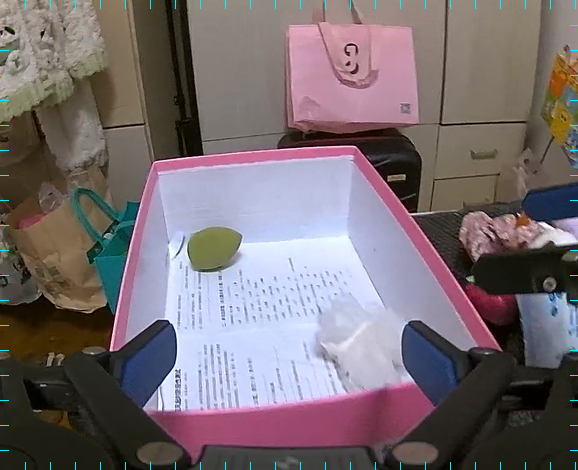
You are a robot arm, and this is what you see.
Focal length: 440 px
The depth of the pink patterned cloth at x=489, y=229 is 41.7 centimetres.
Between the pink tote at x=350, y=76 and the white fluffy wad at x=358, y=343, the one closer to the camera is the white fluffy wad.
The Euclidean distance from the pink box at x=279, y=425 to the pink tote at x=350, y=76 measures 93.5 centimetres.
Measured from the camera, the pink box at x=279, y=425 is 19.1 centimetres away.
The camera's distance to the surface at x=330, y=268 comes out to 43.8 centimetres.
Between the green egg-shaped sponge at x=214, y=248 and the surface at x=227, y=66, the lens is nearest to the green egg-shaped sponge at x=214, y=248.
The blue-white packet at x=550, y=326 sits 30.3 centimetres from the camera.
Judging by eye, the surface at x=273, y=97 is 110.5 centimetres from the camera.
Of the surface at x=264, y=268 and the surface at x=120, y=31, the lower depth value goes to the surface at x=264, y=268.
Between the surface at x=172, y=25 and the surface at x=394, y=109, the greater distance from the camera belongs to the surface at x=172, y=25.
